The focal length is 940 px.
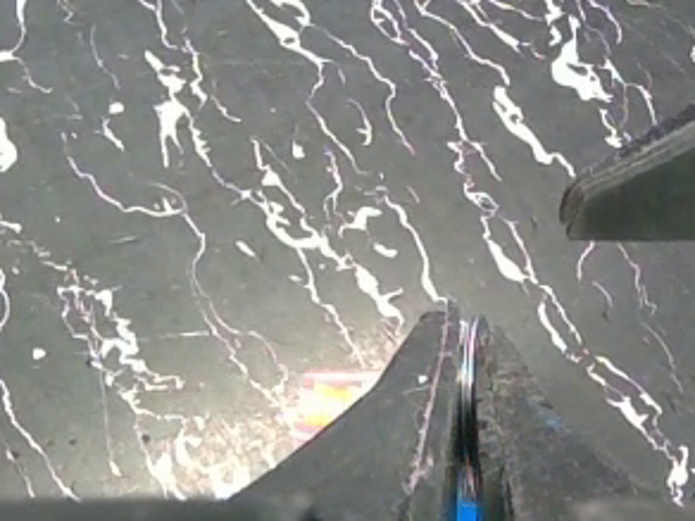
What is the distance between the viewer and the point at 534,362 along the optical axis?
0.470 metres

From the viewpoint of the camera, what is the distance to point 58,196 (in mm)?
457

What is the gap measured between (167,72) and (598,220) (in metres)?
0.333

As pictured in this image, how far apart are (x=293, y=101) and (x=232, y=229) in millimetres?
79

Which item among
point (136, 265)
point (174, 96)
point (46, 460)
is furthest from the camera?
point (174, 96)

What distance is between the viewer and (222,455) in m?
0.430

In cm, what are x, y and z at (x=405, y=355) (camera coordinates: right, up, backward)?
(0.8, -1.3, -12.8)

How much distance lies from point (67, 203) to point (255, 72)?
0.381 ft

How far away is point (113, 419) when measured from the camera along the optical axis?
16.82 inches

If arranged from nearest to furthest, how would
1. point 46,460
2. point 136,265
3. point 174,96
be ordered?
point 46,460 < point 136,265 < point 174,96

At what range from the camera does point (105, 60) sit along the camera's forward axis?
19.06 inches

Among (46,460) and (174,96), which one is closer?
(46,460)

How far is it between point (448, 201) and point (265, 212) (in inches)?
3.77

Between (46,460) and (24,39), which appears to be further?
(24,39)

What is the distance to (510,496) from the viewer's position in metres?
0.081

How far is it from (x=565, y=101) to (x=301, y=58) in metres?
0.152

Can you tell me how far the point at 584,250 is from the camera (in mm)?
496

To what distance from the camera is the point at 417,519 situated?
0.076 metres

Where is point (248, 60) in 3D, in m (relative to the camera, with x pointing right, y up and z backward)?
(-0.051, 0.105, -0.499)

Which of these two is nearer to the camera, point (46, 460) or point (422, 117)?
point (46, 460)

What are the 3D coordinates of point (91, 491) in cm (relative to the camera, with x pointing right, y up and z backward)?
(-10.7, -9.7, -41.6)

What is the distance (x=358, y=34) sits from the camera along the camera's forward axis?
516mm
